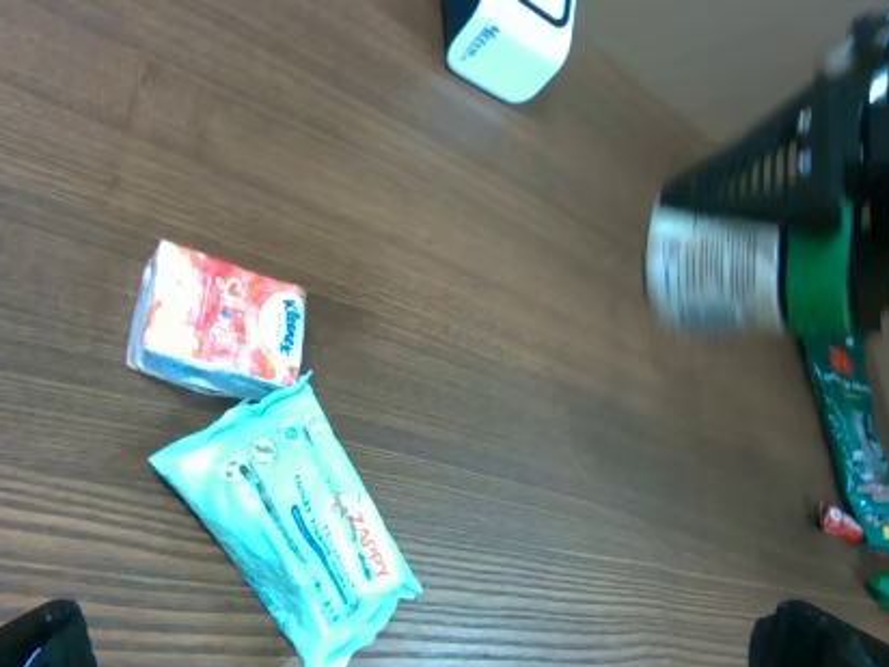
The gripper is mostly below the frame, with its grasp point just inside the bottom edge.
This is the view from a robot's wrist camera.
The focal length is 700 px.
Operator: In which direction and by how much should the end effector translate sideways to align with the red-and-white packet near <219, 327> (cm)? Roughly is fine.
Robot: That's 9 centimetres to the left.
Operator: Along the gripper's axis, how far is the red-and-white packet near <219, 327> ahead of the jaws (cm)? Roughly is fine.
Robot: 21 centimetres in the pointing direction.
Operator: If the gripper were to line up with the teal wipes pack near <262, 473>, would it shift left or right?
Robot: Left, as far as I can tell.
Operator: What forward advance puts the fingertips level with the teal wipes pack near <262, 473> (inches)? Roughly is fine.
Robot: Around 7 inches forward.
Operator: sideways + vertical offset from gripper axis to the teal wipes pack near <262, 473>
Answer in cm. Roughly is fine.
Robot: Go 7 centimetres to the left and 9 centimetres down.
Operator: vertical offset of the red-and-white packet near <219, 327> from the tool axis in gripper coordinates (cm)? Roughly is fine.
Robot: You'd move 4 centimetres down.
